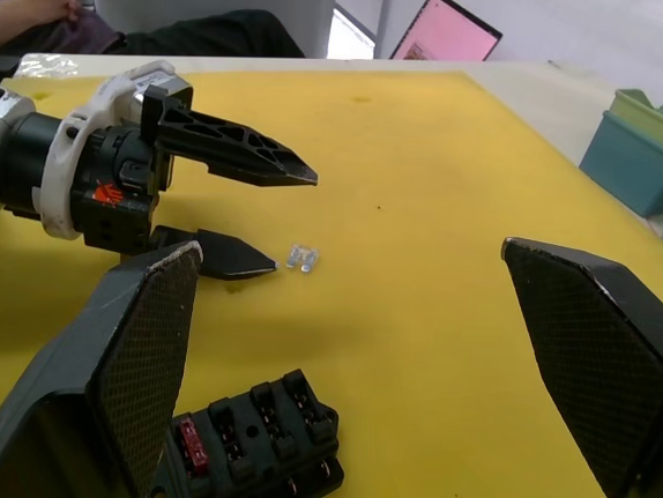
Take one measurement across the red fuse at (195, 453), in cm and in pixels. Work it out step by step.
Real size ≈ 2.1 cm
Edge pixels: (183, 419), (203, 475)
Size in pixels = √((203 − 183)² + (475 − 419)²) = 59 px
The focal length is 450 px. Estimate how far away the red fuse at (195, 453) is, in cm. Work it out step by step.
Depth = focal length × real size ÷ size in pixels = 450 × 2.1 ÷ 59 = 16.0 cm
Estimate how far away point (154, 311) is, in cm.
7.5
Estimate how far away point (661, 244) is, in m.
0.365
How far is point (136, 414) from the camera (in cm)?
6.7
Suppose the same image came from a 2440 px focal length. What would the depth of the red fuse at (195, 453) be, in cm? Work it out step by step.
Depth = focal length × real size ÷ size in pixels = 2440 × 2.1 ÷ 59 = 86.8 cm
